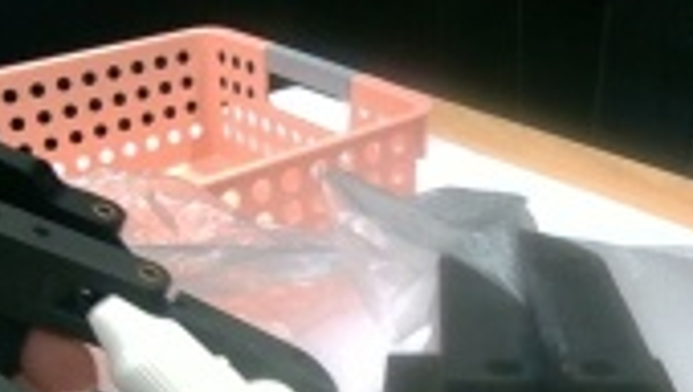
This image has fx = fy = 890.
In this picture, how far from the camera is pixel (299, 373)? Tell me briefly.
Approximately 183 millimeters.
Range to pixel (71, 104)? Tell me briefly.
The depth is 527 millimeters.
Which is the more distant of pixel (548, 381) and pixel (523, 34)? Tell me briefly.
That would be pixel (523, 34).
